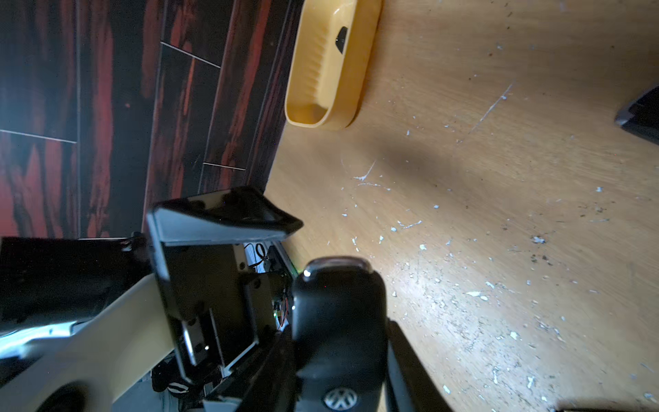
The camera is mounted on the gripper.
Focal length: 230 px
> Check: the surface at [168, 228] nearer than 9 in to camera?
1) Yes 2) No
1) Yes
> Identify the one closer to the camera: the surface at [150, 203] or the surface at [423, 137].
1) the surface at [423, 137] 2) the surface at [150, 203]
1) the surface at [423, 137]
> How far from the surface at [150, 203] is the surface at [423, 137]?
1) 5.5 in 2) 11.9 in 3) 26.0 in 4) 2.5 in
3) 26.0 in
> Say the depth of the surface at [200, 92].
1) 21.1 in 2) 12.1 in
1) 21.1 in
